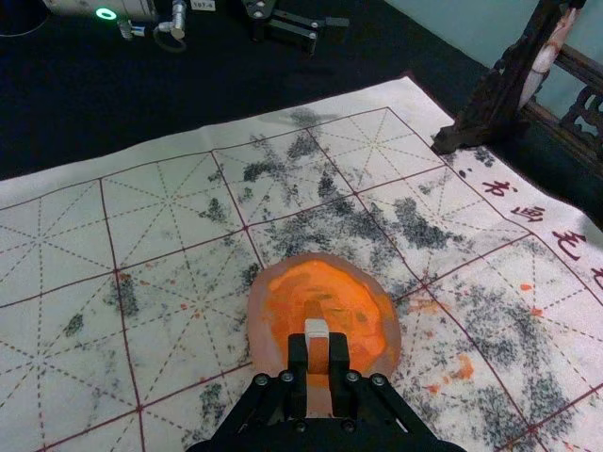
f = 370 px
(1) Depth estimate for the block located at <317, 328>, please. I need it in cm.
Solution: 15.1
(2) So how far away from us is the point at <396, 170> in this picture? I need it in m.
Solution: 0.336
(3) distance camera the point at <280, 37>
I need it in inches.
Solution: 10.8
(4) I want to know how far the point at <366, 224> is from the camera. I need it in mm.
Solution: 296
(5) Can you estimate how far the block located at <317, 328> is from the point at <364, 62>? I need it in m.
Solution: 0.398
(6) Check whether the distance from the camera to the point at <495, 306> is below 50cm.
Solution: yes
